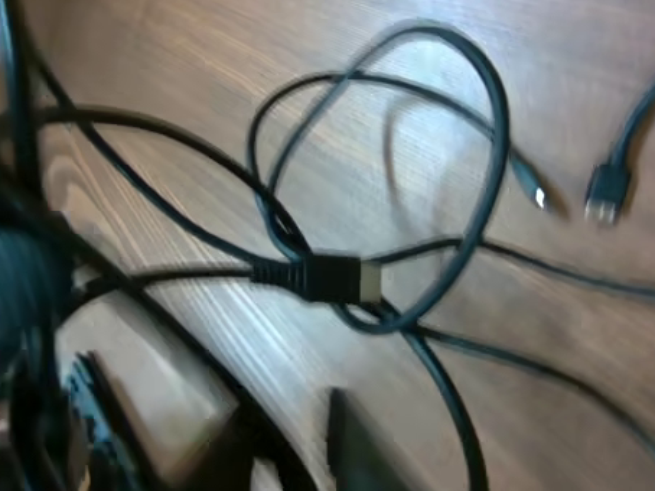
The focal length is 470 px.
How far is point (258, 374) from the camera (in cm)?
37.1
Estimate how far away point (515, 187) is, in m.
0.253
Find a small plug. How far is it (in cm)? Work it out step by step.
Position in the image: (608, 189)
Endpoints: (597, 221), (616, 165)
Apparent span = sqrt((616 - 597)**2 + (221 - 165)**2) = 59 px
Physical span ~ 2.8 cm
Depth = focal length * physical span / apparent span = 470 * 2.8 / 59 = 22.3 cm
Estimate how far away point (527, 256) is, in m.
0.247
